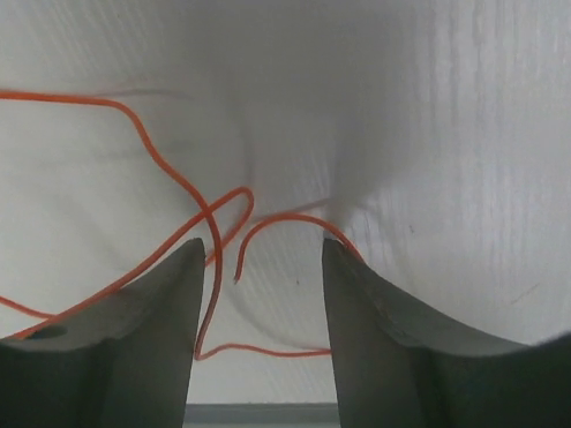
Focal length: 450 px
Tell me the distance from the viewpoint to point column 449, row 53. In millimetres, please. Around 111 millimetres
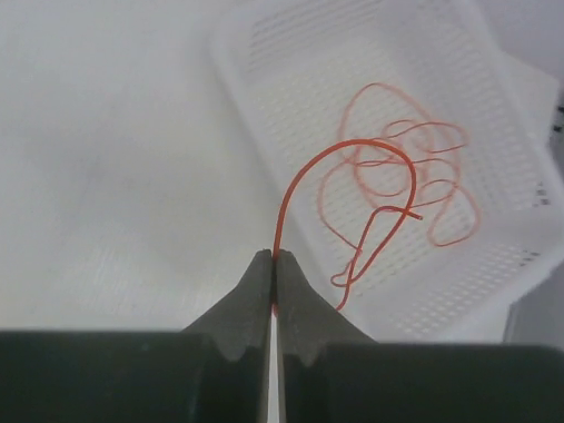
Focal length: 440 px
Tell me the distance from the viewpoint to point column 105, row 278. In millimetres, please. Around 424 millimetres
